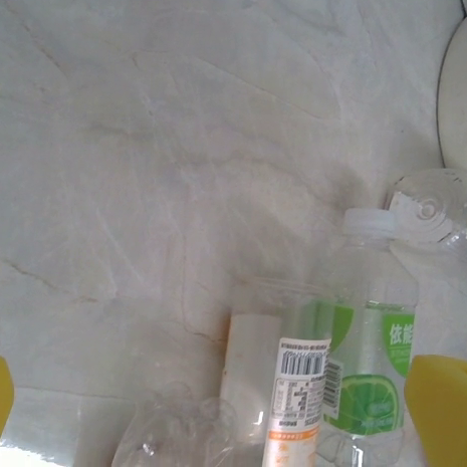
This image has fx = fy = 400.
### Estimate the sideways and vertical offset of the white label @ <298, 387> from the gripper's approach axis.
Move 4.8 cm to the right and 9.0 cm down.

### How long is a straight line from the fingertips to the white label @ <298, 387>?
Around 12.8 cm, I'd say.

